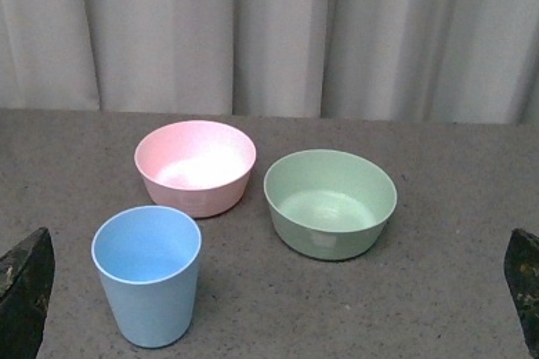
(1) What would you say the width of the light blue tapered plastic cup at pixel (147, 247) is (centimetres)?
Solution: 6.5 cm.
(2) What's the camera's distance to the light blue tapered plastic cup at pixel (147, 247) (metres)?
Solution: 0.429 m.
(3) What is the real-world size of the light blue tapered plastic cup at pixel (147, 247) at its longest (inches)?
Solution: 4.0 in.
